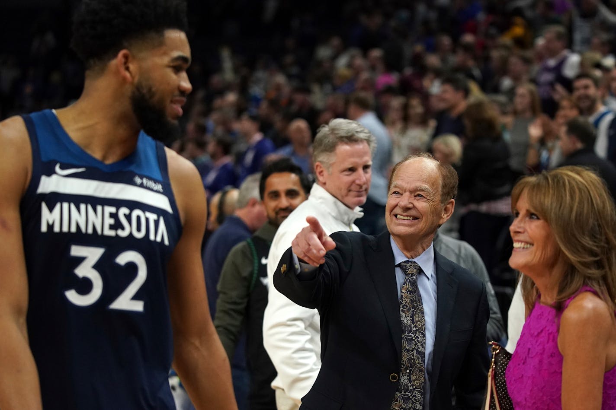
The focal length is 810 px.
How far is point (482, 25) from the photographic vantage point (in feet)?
45.5

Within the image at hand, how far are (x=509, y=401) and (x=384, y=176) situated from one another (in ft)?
21.2

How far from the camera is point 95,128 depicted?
2.44m

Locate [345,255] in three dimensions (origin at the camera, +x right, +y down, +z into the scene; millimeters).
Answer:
(137, 182, 2932)

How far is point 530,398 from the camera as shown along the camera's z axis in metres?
2.71

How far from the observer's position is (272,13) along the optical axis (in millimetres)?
20688

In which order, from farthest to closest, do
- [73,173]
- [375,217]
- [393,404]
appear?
1. [375,217]
2. [393,404]
3. [73,173]

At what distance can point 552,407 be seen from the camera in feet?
8.75

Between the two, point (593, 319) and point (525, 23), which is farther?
point (525, 23)

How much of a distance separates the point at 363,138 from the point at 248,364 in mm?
1568

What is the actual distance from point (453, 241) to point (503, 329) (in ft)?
1.63

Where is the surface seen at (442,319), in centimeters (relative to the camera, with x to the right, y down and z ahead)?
(48, 41, 289)

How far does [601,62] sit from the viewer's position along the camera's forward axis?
8.97 m

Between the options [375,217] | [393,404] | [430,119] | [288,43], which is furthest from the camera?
[288,43]

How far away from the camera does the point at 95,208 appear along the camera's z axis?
2297mm

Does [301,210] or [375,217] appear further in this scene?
[375,217]

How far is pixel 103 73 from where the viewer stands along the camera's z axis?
8.16ft

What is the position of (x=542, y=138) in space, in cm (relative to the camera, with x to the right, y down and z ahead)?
(246, -70, 848)

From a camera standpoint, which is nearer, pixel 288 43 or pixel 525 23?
pixel 525 23

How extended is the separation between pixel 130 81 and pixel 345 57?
43.5 feet

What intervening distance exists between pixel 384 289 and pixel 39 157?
1266 millimetres

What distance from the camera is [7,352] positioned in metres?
2.10

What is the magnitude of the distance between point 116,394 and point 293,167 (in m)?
2.79
